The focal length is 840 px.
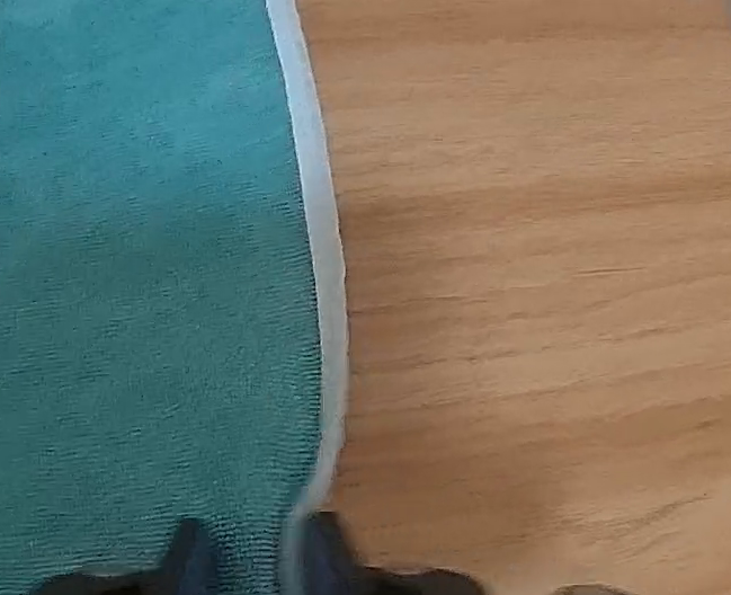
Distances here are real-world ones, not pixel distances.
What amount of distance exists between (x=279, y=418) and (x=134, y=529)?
37 millimetres

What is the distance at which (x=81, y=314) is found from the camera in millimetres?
174

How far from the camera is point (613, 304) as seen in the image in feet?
0.599

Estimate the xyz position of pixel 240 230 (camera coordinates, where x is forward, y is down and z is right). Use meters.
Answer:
(0.184, -0.015, -0.027)

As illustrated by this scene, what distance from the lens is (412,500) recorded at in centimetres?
16.2

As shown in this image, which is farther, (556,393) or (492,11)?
(492,11)

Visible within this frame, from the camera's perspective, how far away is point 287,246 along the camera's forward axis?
18.2cm

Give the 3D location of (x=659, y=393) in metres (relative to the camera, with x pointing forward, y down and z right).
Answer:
(0.173, 0.020, 0.064)

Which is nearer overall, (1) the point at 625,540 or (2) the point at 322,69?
(1) the point at 625,540

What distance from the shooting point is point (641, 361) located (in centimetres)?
17.6

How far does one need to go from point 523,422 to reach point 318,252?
5.7cm

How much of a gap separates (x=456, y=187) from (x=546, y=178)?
22 millimetres

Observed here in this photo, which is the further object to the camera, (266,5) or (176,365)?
(266,5)

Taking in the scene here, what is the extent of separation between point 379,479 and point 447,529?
0.67 inches

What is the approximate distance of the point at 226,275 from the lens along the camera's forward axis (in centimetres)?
17.9

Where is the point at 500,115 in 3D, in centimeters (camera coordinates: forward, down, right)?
(20.6, -4.6, 3.4)

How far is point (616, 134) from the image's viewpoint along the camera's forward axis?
0.205m

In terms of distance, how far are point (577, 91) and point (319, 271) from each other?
0.287 ft

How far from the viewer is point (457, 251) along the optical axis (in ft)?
0.616

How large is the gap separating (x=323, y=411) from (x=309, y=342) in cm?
1.6

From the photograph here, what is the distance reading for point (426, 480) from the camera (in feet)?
0.537
